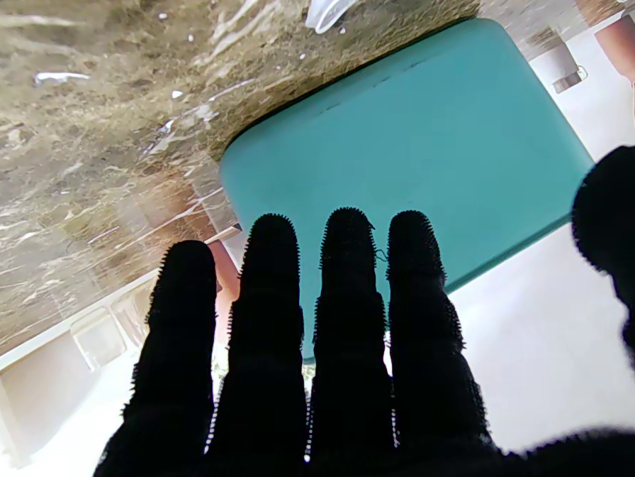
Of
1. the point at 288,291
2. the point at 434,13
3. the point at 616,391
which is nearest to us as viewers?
the point at 288,291

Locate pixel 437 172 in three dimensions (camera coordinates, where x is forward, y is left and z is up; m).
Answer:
(0.235, -0.075, 0.041)

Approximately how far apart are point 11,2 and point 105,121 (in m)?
0.068

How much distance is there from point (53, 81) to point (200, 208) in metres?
0.241

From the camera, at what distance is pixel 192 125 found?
0.213 meters

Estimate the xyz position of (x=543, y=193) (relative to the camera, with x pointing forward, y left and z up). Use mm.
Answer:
(231, -143, 28)

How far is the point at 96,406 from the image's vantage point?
2.016ft

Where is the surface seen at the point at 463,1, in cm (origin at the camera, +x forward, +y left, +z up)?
(23.2, -9.2, 14.9)

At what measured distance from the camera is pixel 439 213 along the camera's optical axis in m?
0.231

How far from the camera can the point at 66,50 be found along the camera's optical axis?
0.126 m

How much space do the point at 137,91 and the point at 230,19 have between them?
4.8 centimetres

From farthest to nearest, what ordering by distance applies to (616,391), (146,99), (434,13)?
(616,391) → (434,13) → (146,99)

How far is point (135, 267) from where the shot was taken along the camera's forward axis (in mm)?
463

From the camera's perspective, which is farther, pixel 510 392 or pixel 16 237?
pixel 510 392

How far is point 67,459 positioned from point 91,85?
0.679 meters

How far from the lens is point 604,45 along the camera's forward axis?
59.1 cm

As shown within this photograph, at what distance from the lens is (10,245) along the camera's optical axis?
0.241 metres

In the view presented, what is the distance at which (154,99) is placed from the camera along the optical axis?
0.173 m

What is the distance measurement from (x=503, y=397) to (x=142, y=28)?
0.652 m

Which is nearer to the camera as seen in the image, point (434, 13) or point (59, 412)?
point (434, 13)

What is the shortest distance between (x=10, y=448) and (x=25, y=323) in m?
0.318

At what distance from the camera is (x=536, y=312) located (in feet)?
1.918
